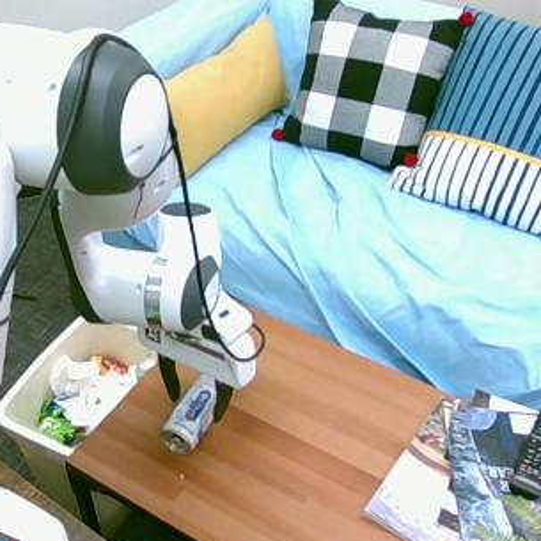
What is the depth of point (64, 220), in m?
0.750
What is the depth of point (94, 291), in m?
0.862
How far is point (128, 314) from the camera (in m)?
0.874
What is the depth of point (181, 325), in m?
0.873
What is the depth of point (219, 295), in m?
0.906
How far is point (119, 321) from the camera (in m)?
0.892
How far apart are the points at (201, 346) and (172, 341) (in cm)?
5.4
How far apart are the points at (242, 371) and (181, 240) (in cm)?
21.5
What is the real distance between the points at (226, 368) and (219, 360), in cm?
1.4
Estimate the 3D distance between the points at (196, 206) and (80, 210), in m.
0.233
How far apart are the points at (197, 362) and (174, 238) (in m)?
0.224
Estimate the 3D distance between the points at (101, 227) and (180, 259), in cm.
15.7
